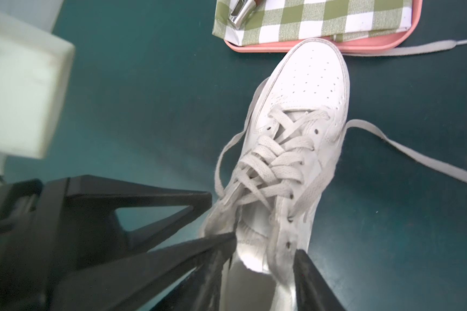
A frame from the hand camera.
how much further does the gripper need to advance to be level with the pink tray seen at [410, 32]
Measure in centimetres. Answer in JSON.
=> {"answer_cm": 15.4}
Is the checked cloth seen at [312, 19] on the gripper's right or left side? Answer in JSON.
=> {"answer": "right"}
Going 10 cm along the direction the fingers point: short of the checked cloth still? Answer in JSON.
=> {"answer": true}
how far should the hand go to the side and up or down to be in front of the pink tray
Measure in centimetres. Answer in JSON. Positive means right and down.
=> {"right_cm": 15.8, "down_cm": -11.3}
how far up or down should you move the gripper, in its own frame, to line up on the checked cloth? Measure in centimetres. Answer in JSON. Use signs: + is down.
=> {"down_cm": -12.9}
